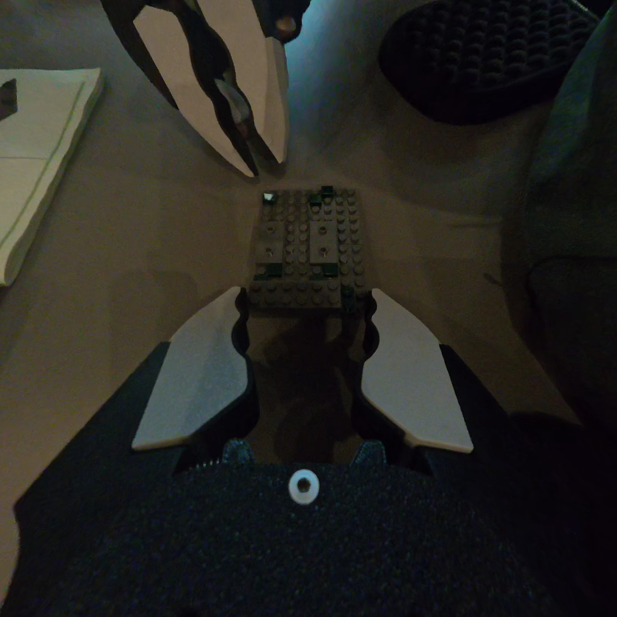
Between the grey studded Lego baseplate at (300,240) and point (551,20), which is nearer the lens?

The grey studded Lego baseplate at (300,240) sits closer.

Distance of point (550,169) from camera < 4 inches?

No

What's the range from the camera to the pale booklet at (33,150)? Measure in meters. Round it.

The camera is 0.19 meters from the pale booklet at (33,150).

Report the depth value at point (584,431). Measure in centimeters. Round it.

Maybe 13 centimeters.

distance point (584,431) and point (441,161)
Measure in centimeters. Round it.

Straight line: 19 centimeters.

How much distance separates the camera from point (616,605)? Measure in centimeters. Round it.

10 centimeters or so.

